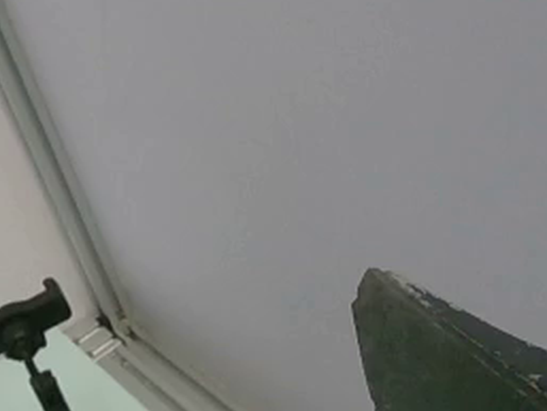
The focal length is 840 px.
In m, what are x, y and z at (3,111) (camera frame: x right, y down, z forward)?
(-0.252, -0.088, 0.752)

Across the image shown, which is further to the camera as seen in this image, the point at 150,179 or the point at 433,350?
the point at 150,179

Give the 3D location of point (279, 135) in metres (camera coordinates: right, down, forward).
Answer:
(0.002, -0.039, 0.476)

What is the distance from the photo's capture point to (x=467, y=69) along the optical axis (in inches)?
13.78

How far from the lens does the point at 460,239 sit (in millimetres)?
409

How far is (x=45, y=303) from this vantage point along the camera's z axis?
1.731ft

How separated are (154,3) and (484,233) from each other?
0.24m

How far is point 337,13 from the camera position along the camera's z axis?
0.39m

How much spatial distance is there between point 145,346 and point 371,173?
17.67 inches

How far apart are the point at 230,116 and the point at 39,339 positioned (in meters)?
0.19

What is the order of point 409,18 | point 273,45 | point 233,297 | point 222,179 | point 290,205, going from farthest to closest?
point 233,297
point 222,179
point 290,205
point 273,45
point 409,18

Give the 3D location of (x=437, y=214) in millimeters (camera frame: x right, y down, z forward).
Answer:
(75, 4, 411)

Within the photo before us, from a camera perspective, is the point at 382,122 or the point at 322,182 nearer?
the point at 382,122

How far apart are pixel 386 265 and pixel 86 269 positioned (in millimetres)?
455

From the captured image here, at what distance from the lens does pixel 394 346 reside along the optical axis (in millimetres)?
137

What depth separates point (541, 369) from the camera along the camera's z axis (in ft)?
0.34

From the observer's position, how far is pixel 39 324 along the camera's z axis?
1.724 feet

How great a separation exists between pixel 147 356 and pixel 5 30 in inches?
13.22

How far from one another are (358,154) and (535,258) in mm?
99

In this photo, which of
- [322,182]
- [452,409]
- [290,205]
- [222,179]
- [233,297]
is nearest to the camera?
[452,409]

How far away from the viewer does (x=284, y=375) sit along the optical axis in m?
0.64

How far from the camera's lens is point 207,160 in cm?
55.9
